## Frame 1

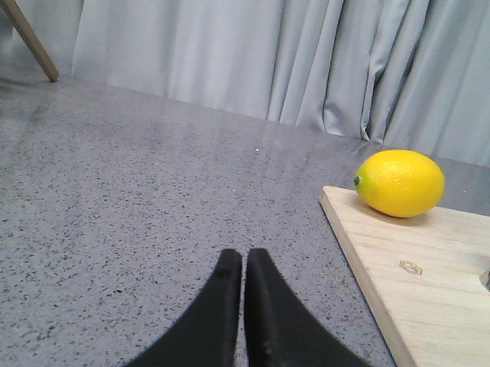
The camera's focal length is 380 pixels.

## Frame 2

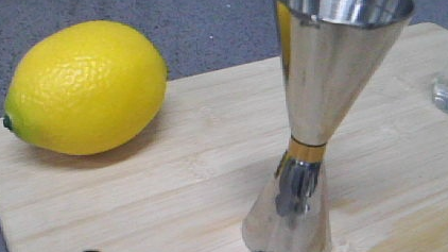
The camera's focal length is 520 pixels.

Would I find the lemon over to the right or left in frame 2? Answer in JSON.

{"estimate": "left"}

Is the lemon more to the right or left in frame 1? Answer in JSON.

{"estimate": "right"}

